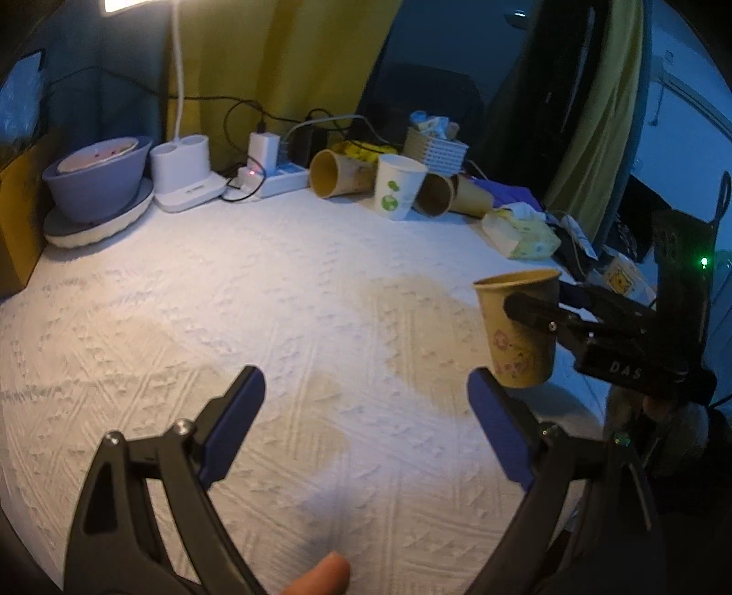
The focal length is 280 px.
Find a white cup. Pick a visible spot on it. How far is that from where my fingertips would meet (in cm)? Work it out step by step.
Where the fingertips would meet: pixel (363, 369), depth ≈ 13.1 cm
White cup: pixel (400, 176), depth ≈ 34.2 cm
Ahead = object depth − fingertip depth = 34.2 − 13.1 = 21.1 cm
Right of the fingertips ≈ 4.8 cm
Down from the fingertips ≈ -19.1 cm
Distance = √(ahead² + right² + down²) = √(21.1² + 4.8² + (-19.1)²) = 28.9 cm
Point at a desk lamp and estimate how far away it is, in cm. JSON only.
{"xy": [184, 180], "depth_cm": 30.3}
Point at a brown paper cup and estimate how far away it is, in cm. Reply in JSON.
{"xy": [339, 182], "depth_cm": 36.7}
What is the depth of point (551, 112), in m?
0.723
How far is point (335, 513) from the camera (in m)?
0.118
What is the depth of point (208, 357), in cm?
16.8
